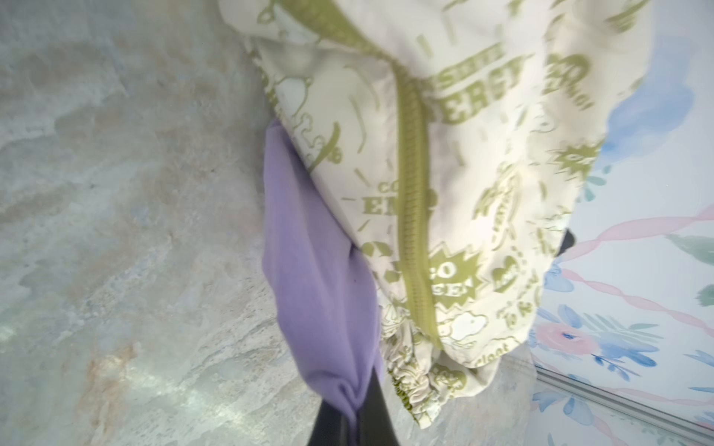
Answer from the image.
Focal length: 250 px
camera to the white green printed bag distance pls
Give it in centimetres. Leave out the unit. 9.5
